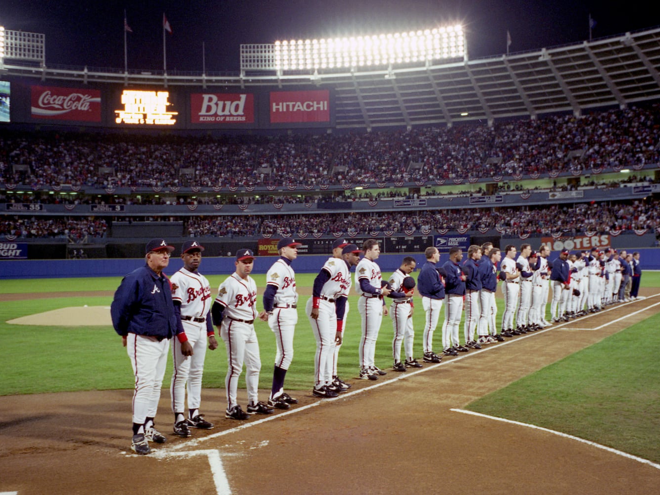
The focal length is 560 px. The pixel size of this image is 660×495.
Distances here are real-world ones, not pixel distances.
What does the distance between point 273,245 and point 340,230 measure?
6979 mm

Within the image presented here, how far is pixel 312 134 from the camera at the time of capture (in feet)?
204

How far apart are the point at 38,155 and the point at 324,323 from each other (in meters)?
55.1

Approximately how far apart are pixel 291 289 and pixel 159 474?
322 cm

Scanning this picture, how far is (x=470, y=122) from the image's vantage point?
58.8 meters

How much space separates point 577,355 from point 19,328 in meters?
16.3

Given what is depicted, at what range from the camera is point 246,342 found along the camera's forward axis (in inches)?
305

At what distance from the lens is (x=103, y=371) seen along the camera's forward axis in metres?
11.6

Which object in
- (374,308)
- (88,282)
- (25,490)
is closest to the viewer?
(25,490)

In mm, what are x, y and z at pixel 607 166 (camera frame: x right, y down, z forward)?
(24489, -7195, 48442)

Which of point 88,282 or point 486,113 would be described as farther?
point 486,113

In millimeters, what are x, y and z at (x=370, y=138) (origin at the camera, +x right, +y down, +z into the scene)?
(4466, -11981, 60928)

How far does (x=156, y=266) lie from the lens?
6.55m

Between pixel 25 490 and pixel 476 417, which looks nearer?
pixel 25 490

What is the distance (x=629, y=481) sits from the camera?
17.3 feet

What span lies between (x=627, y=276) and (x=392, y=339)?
12638 millimetres

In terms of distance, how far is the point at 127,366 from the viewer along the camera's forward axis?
39.5 feet

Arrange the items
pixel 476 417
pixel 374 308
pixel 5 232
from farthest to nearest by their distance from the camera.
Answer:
1. pixel 5 232
2. pixel 374 308
3. pixel 476 417

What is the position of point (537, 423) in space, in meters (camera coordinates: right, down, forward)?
(2.69, 2.28, 7.12)

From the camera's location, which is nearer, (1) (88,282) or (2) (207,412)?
(2) (207,412)

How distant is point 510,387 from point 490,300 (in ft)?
14.8

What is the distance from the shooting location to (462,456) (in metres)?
6.07

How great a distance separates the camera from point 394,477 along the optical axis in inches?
215
